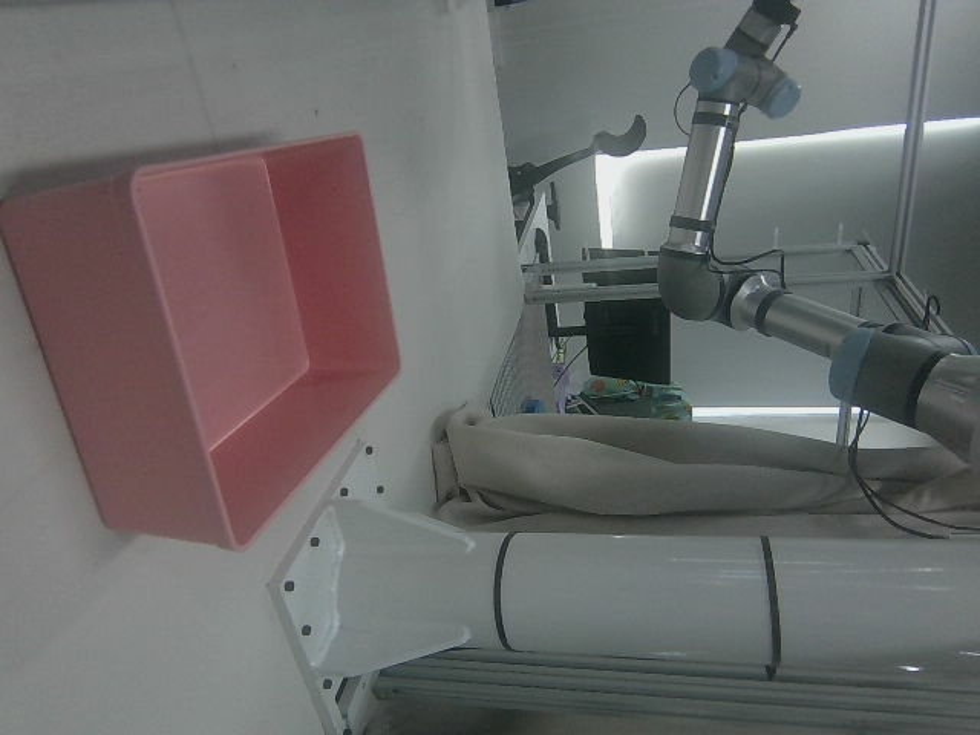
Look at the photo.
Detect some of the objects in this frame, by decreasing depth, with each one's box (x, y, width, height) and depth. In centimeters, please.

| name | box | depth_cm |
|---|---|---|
| beige fabric sheet | [433, 406, 547, 131] | 108.7 |
| pink plastic bin | [0, 136, 398, 412] | 59.0 |

